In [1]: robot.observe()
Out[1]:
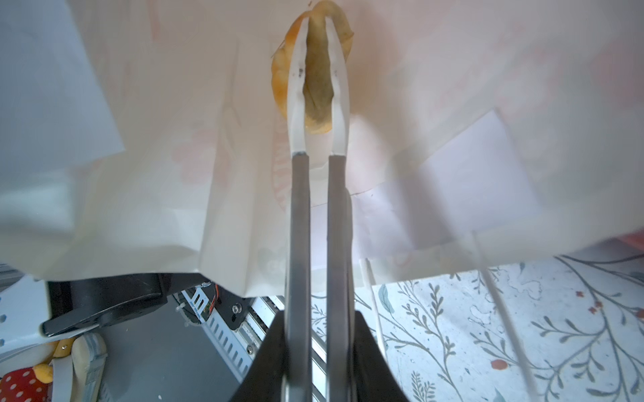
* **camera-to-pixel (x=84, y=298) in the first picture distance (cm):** 19.3
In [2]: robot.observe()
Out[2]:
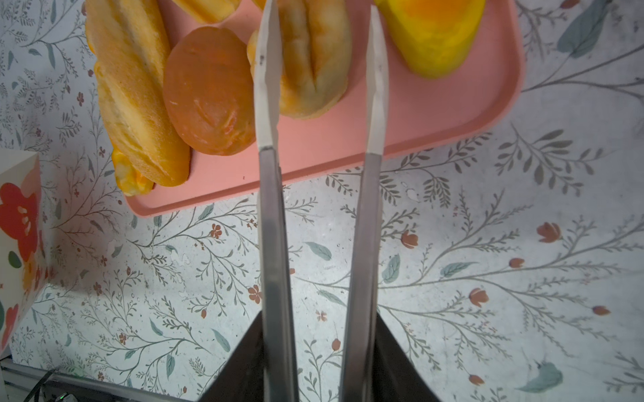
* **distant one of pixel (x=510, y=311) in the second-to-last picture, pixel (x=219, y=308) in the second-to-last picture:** pixel (x=219, y=308) in the second-to-last picture
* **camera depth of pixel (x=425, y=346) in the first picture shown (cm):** 19.5
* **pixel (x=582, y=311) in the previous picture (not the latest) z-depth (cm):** 15.1
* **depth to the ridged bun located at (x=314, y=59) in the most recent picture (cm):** 13.9
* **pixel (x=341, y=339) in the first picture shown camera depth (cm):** 6.7
